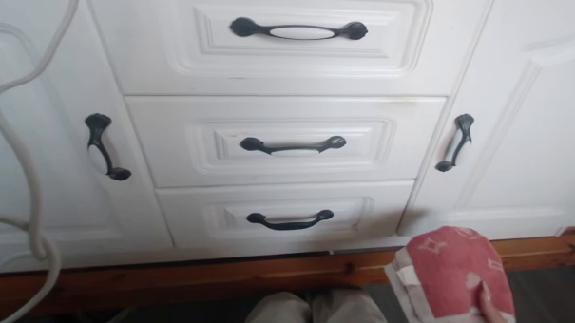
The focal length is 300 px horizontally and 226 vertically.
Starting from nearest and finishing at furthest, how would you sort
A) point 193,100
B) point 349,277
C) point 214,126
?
point 193,100, point 214,126, point 349,277

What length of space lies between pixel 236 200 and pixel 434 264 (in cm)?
30.2

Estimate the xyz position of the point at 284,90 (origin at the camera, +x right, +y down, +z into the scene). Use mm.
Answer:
(-6, -111, 343)

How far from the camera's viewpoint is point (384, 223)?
0.615 m

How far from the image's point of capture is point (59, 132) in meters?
0.390

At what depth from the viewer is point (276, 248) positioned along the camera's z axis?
26.21 inches

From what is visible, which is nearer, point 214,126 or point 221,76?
point 221,76

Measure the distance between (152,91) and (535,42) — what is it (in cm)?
46.0

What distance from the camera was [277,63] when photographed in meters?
0.306

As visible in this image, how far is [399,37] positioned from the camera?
27.7 cm

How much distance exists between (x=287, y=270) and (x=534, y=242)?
0.569 metres

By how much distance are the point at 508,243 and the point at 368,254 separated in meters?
0.356

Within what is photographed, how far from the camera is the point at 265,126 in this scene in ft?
1.301

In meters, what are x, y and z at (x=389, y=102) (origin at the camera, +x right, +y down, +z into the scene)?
(0.130, -0.097, 0.361)

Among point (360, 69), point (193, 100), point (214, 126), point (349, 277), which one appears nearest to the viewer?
point (360, 69)

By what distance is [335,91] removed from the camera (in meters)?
0.344

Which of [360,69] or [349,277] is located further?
[349,277]

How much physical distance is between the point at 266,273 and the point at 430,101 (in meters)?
0.558

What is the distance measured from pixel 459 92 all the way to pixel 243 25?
29.0cm

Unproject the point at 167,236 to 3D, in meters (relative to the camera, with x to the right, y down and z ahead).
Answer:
(-0.199, 0.152, 0.617)

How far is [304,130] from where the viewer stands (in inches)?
15.92

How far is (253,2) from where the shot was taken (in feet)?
0.802
